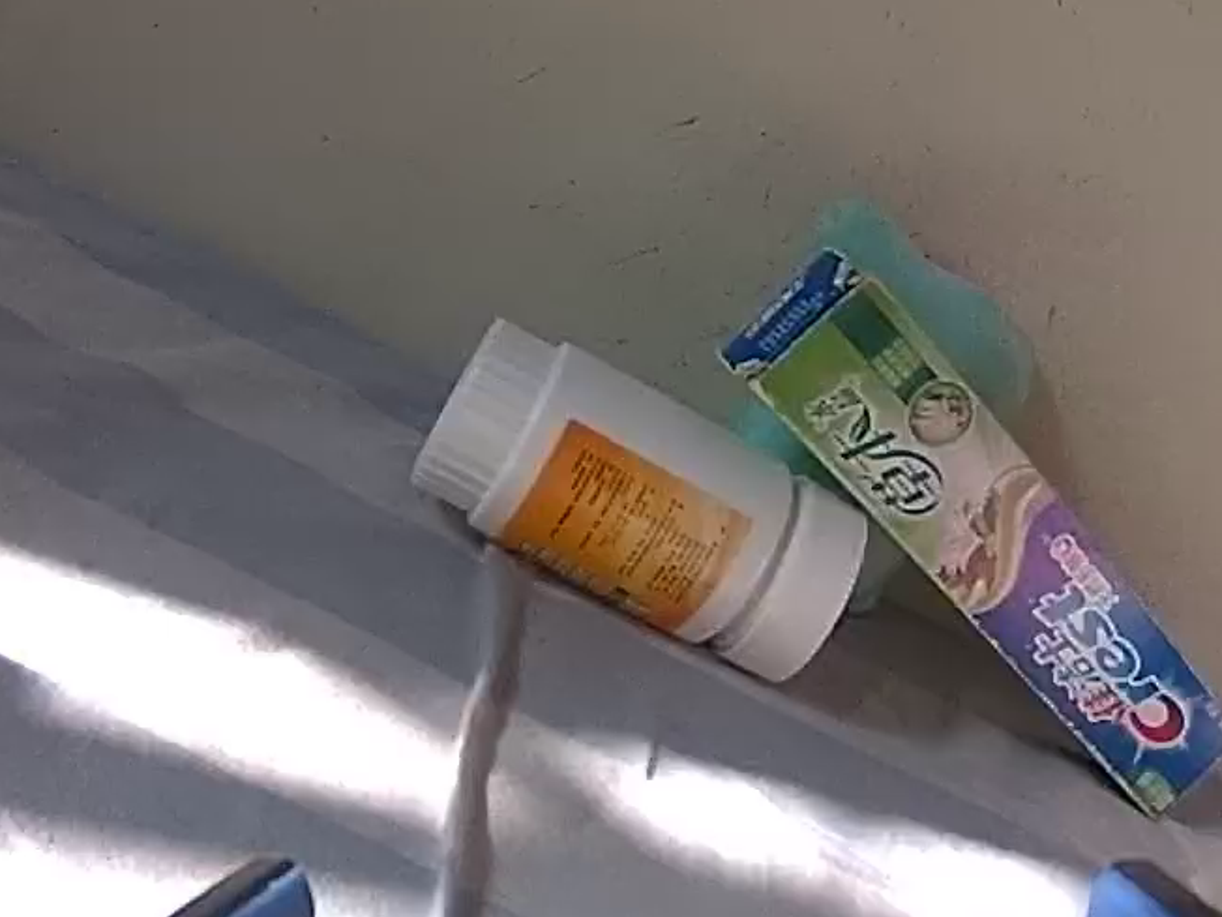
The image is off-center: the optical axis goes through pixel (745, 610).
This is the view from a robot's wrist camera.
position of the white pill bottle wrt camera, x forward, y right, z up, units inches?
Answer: (12.2, -1.1, 0.9)
